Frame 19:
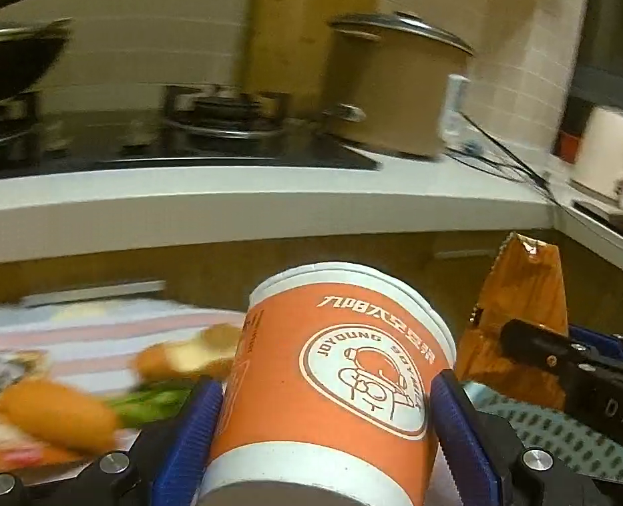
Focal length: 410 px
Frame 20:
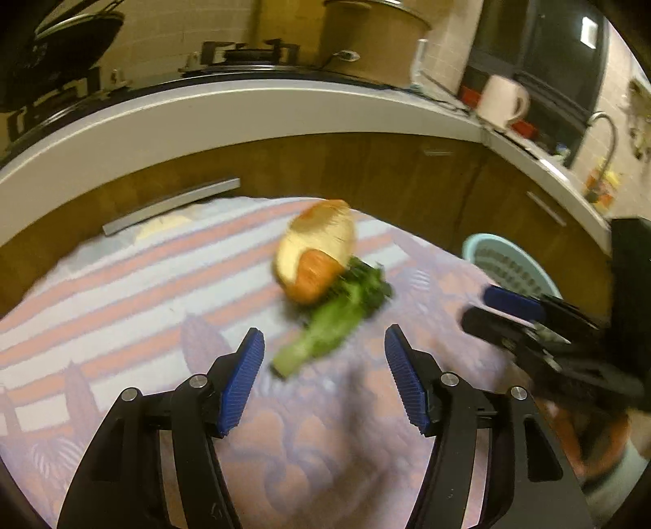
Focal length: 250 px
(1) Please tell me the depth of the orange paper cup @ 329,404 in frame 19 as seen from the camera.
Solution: Roughly 92 millimetres.
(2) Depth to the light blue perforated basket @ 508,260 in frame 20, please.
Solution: Approximately 424 millimetres.
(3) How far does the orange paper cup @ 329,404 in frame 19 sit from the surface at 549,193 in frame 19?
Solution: roughly 748 millimetres
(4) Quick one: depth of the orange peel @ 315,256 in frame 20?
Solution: Estimated at 150 millimetres.
